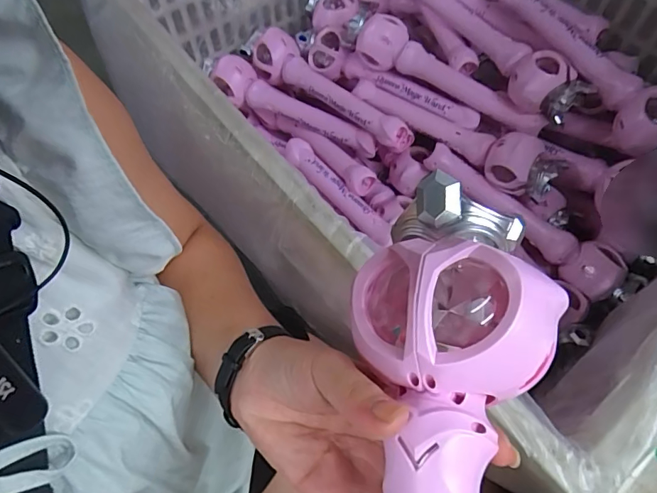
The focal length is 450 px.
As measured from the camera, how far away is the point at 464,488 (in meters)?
0.19

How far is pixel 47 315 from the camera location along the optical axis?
0.21 meters

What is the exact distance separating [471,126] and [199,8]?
0.49 m

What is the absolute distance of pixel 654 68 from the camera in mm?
666

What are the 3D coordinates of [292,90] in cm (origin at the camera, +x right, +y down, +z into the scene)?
(-6.5, -28.5, 81.2)

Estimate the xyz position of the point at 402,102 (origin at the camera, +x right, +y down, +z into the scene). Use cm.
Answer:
(12.6, -24.6, 76.2)

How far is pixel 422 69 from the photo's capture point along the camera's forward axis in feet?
2.45

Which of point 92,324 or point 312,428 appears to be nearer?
point 92,324

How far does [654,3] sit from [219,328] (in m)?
0.74

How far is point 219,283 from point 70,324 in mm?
130

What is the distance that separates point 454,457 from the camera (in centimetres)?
18.9

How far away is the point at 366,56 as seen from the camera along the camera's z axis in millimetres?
736

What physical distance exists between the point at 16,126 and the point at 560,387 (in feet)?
1.75

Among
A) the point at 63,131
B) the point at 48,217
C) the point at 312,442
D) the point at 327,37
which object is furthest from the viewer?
the point at 327,37

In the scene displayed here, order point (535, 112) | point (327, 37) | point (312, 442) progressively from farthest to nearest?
point (327, 37) → point (535, 112) → point (312, 442)

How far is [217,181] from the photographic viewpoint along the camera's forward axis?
0.46m

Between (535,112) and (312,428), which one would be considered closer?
(312,428)

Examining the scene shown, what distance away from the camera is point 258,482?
0.46 m

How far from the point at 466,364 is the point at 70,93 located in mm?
182

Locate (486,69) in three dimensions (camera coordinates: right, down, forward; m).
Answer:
(0.266, -0.299, 0.753)

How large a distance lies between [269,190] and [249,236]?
57 mm

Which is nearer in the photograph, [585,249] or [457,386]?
[457,386]

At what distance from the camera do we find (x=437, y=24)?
733 mm
